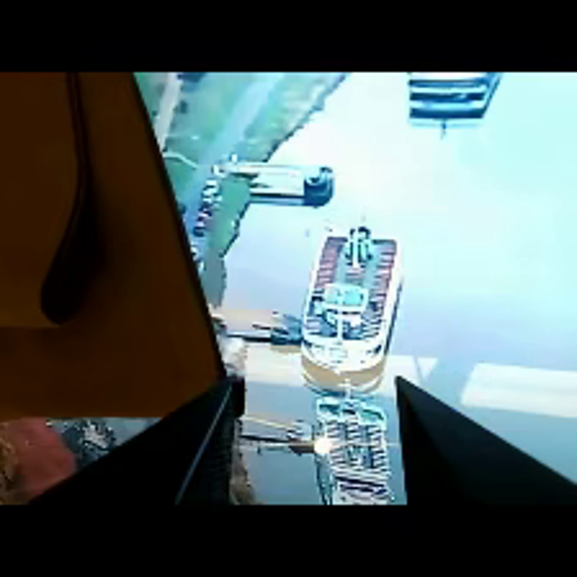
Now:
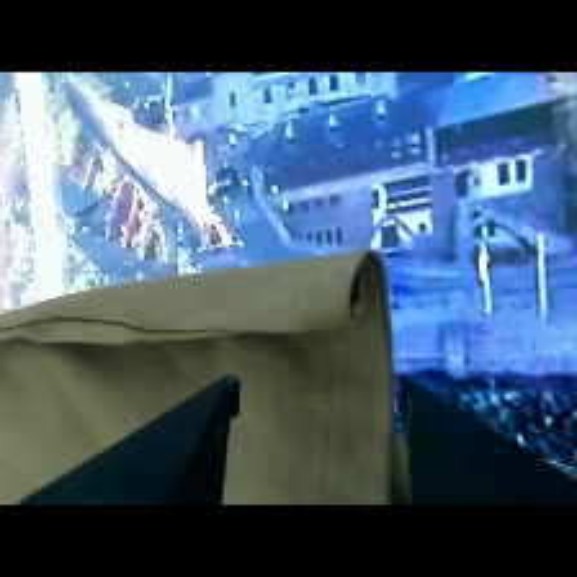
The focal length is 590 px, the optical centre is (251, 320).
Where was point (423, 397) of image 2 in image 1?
on the gripper
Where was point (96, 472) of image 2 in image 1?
on the gripper
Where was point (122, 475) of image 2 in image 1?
on the gripper
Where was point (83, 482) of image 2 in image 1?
on the gripper
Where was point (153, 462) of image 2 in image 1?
on the gripper
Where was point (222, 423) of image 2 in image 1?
on the gripper
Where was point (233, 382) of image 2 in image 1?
on the gripper
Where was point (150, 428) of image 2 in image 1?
on the gripper
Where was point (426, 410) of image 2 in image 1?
on the gripper
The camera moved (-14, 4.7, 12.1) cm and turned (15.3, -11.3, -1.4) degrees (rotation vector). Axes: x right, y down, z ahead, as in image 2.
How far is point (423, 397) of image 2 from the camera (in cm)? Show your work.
Match in image 1: it moves with the camera, so can't triangulate
Depth by eye ≈ 14.7 cm
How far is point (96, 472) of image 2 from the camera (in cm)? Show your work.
Match in image 1: it moves with the camera, so can't triangulate
Depth by eye ≈ 10.8 cm
